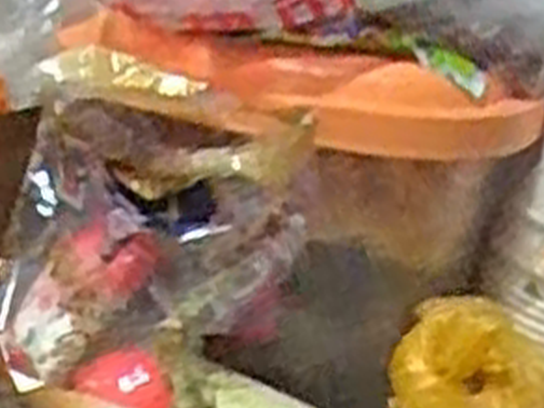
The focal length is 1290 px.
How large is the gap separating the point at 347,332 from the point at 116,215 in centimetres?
16.5

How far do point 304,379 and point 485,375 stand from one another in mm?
119

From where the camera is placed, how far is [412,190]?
2.320 feet

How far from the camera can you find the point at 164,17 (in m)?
0.679

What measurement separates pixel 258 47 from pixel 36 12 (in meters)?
0.177

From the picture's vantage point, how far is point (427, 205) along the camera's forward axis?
71.6 cm

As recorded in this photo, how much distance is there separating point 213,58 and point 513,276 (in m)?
0.209

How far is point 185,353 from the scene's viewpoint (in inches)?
26.54

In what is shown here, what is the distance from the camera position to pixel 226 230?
0.683 metres

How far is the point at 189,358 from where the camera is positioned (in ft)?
2.267

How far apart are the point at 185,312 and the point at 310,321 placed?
3.28 inches

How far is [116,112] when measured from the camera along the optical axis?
0.704 metres

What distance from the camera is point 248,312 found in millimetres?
706

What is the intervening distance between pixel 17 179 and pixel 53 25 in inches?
4.17

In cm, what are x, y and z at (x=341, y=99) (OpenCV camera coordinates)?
(3.6, -5.4, 67.1)

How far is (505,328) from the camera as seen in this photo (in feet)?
2.289

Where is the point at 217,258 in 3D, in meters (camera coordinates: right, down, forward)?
(-0.029, 0.029, 0.688)

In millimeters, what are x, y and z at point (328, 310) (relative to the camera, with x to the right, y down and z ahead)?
(32, 61, 736)
